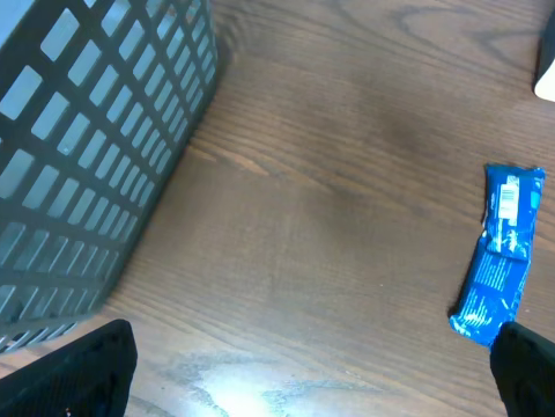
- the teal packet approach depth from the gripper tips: 24.7 cm
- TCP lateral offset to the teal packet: Right: 19.2 cm
